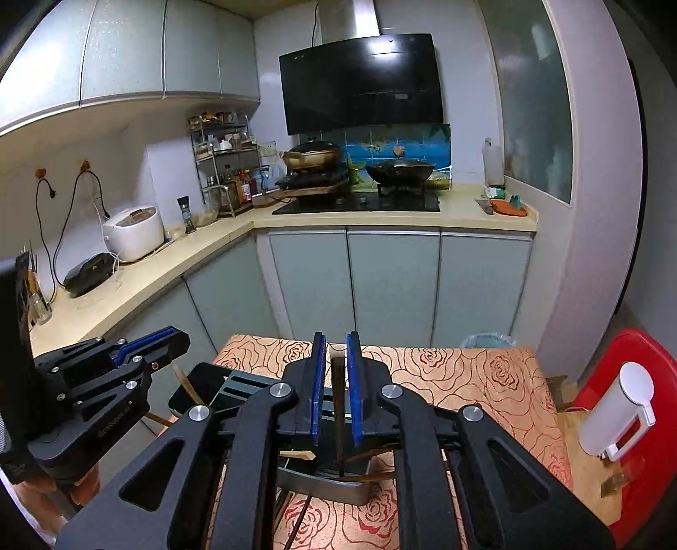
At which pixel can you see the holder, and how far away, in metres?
(236,387), 0.231 metres

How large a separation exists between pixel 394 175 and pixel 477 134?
63.4 centimetres

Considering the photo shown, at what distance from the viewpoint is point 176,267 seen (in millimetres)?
733

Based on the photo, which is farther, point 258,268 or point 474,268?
point 258,268

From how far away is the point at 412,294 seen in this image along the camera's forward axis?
1.053 m

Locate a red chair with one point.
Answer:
(634, 347)

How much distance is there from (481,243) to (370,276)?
0.469 m

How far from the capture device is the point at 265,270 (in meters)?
1.238

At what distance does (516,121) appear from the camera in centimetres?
80.3

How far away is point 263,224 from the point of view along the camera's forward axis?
1.106m

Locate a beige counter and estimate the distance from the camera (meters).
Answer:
[170,254], 0.857 meters

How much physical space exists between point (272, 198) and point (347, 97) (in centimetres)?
69.1

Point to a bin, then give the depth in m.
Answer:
(486, 341), 0.986 m

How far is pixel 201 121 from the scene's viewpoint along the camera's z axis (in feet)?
3.358

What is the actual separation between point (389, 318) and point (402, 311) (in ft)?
0.236

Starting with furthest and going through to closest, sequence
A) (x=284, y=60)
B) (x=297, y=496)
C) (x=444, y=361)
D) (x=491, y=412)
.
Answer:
(x=284, y=60), (x=444, y=361), (x=491, y=412), (x=297, y=496)

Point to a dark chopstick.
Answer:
(337,397)

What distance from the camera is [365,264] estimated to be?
1057 mm

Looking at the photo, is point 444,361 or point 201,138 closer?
point 444,361

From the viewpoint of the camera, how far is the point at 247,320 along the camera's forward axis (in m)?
1.140

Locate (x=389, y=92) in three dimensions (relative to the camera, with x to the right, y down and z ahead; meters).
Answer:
(0.262, -0.918, 1.035)

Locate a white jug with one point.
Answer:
(618, 405)

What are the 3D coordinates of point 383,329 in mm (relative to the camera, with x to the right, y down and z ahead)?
(217, 244, 1193)
